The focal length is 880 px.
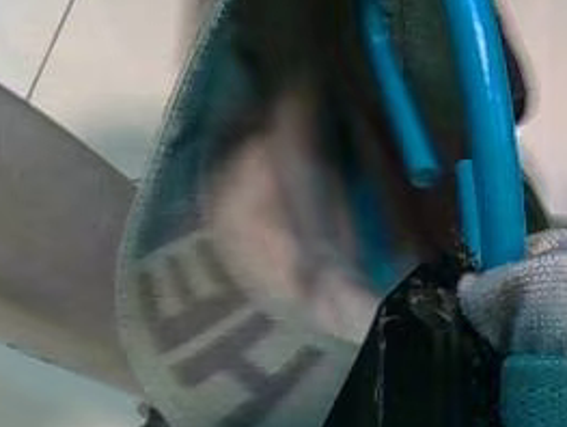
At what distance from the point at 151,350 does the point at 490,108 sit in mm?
83

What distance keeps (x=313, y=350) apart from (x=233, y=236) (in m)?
0.022

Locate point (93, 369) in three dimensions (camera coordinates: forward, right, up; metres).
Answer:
(0.397, -0.082, -0.068)

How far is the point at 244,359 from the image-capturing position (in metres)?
0.141

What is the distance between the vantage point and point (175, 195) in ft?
0.469

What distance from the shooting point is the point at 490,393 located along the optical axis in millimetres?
76

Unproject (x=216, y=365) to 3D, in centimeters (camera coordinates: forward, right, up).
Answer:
(14.4, -1.0, -2.5)

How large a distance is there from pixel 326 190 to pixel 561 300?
68mm

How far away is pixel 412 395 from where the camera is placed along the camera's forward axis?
0.247 ft

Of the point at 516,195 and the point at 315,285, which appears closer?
the point at 516,195

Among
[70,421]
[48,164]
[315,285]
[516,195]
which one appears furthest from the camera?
[70,421]

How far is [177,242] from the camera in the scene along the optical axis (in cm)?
14.4

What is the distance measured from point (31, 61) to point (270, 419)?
1057 mm

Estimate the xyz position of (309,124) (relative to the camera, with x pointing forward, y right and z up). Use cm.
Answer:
(13.8, 0.4, 1.4)

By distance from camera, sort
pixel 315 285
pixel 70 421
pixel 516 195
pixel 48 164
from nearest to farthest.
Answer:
pixel 516 195
pixel 315 285
pixel 48 164
pixel 70 421

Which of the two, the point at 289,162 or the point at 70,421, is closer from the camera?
the point at 289,162

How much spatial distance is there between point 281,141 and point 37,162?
0.219m

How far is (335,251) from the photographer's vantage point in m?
0.140

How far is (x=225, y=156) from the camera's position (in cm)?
13.9

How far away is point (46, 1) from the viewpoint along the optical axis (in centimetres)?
116.7

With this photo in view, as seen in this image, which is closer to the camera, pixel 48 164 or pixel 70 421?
pixel 48 164

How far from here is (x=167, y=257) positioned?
0.145 meters

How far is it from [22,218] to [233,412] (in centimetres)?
20.9
